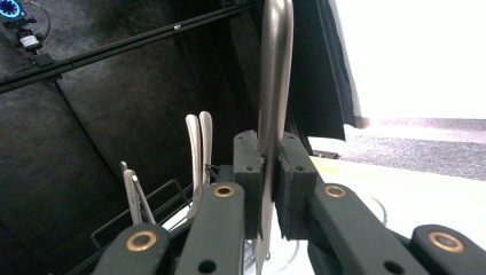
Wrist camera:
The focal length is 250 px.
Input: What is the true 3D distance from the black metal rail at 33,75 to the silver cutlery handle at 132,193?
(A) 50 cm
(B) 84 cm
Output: B
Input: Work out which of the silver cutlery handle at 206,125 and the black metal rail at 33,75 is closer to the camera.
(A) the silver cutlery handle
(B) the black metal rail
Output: A
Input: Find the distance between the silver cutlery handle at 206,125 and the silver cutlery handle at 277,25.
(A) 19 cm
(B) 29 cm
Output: B
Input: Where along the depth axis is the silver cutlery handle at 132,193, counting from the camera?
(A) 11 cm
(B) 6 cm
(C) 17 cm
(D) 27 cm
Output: D
